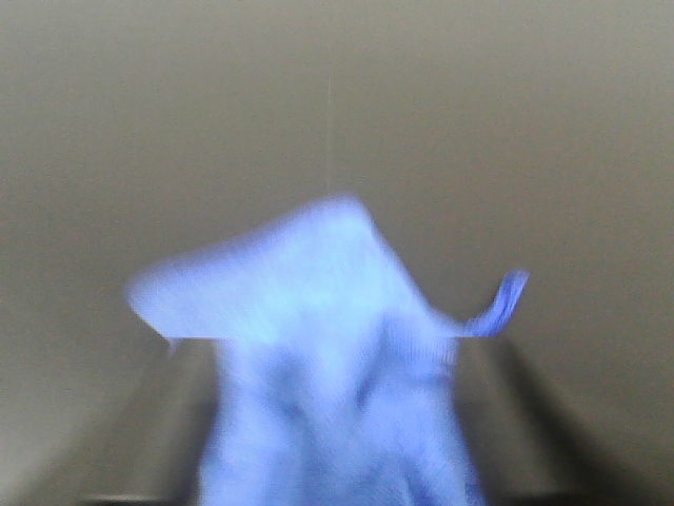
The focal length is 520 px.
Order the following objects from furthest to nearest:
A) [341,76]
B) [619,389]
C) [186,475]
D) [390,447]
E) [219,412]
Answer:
[341,76], [619,389], [390,447], [219,412], [186,475]

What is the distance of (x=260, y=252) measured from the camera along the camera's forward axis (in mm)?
231

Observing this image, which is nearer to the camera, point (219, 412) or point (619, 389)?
point (219, 412)

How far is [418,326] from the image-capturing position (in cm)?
18.6

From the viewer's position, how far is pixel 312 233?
9.26 inches

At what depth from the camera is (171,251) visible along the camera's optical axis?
266 millimetres

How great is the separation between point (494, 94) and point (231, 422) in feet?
0.84

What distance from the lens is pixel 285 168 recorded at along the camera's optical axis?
0.959ft

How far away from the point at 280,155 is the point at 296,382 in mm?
159

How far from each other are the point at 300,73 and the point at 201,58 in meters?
0.06

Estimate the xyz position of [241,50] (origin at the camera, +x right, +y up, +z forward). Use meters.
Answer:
(-0.059, 0.113, 0.321)

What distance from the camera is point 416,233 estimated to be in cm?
27.6

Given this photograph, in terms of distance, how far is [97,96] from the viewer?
29.2cm

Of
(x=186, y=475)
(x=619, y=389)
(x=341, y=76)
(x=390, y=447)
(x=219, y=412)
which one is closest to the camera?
(x=186, y=475)

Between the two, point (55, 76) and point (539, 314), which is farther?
point (55, 76)

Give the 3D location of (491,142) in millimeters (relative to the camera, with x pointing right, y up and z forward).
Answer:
(91, 55, 310)

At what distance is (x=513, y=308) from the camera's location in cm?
25.1

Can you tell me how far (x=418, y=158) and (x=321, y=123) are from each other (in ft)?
0.20

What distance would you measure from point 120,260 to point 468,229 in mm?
179

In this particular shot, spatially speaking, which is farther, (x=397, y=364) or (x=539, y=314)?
(x=539, y=314)

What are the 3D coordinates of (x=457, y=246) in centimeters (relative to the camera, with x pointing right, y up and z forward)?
(6.2, -0.6, 27.1)

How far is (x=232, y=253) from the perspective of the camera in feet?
0.79

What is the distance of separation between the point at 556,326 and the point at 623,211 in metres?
0.09
